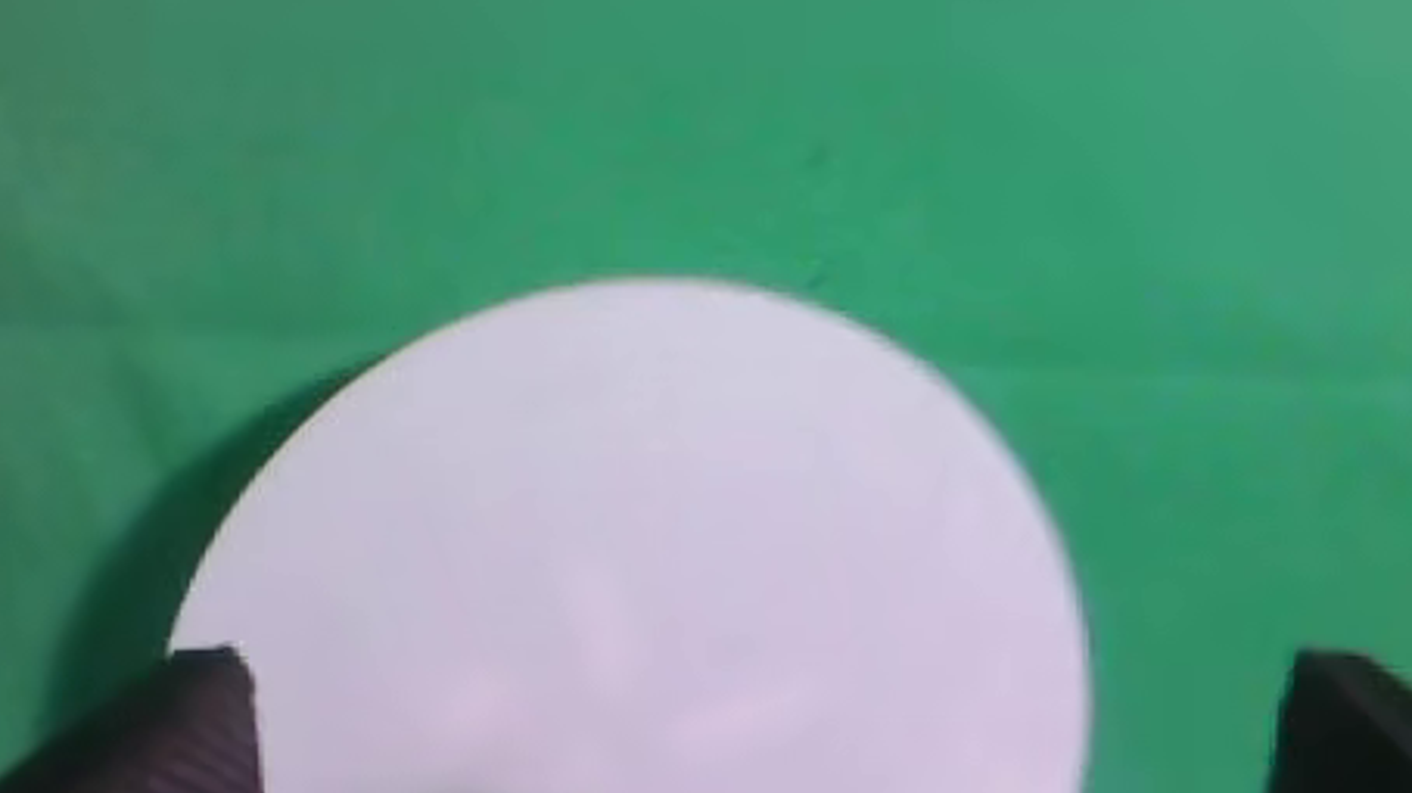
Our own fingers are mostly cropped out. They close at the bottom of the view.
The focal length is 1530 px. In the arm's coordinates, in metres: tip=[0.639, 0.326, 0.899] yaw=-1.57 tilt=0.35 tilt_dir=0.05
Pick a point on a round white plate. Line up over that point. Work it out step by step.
Round white plate: at (639, 698)
Going straight down, the gripper lands at: (778, 599)
Gap right in the image ≈ -0.017 m
Gap up in the image ≈ -0.013 m
Image right, in the arm's axes = (cos(yaw), sin(yaw)) = (cos(-1.57), sin(-1.57)) = (0.001, -1.000)
Image up, in the arm's axes = (-sin(yaw), cos(yaw)) = (1.000, 0.001)
Move = gap right × image right + gap up × image up = -0.017 × (0.001, -1.000) + (-0.013) × (1.000, 0.001) = (-0.013, 0.017) m
Goal = tip + move = (0.639, 0.326) + (-0.013, 0.017) = (0.626, 0.343) m
Distance to move = √((-0.013)² + 0.017²) = 0.021 m
Lined up already (within 0.02 m)? 0.021 ≥ 0.02, so no
